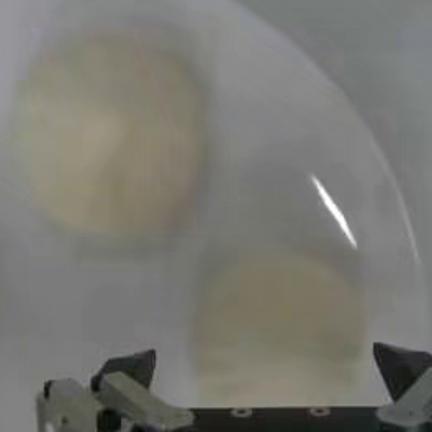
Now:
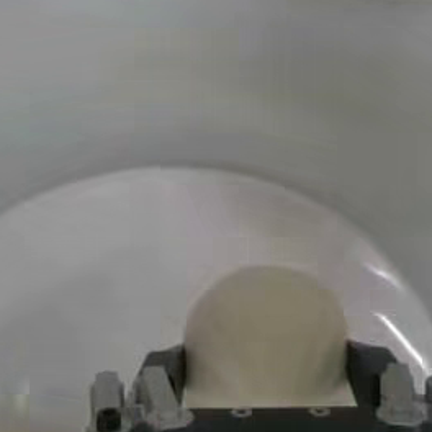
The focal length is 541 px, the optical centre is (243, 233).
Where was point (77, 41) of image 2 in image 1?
out of view
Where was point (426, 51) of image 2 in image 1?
out of view
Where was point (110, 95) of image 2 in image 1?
out of view
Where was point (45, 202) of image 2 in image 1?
out of view
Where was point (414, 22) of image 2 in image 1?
out of view
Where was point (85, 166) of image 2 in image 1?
out of view
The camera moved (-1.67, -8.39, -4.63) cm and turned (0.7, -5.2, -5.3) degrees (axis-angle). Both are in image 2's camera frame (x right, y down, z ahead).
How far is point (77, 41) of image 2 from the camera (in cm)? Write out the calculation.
Match in image 1: out of view, so can't triangulate
Estimated depth ≈ 27.4 cm
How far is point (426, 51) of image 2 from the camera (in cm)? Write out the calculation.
Match in image 1: out of view, so can't triangulate
Estimated depth ≈ 31.5 cm
